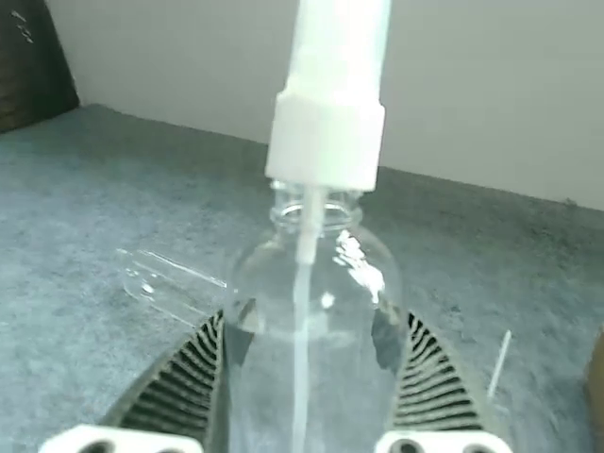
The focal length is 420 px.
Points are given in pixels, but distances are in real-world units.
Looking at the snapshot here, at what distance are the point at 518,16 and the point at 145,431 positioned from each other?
40.1 centimetres

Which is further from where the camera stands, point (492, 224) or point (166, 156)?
point (166, 156)

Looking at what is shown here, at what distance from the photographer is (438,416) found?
0.280 feet

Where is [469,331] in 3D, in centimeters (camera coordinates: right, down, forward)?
(10.3, 6.9, 28.1)

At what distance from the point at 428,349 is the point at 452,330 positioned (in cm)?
19.6

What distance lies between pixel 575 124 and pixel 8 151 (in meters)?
0.653

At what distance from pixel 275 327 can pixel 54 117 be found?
723 millimetres

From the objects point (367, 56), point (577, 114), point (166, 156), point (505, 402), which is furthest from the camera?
point (166, 156)

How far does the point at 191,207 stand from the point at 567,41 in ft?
1.185

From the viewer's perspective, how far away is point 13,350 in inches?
10.98

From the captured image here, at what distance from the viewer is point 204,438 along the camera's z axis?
81 mm

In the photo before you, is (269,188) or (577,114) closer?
(577,114)

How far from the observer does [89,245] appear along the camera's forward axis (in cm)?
37.5

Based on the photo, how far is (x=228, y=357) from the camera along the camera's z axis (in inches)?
4.03

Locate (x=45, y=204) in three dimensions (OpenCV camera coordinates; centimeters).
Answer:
(-27.3, -2.3, 43.8)

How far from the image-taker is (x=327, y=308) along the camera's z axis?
0.092 metres

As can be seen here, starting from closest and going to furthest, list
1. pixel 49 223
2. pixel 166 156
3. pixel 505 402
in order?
pixel 505 402
pixel 49 223
pixel 166 156

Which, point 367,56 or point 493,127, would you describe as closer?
point 367,56

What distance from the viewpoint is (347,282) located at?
93 mm

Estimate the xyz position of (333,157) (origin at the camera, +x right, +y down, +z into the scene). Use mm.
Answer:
(4, -13, 81)

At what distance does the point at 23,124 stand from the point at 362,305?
2.417 feet

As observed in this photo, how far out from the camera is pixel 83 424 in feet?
0.770

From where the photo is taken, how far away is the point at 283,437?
0.098m
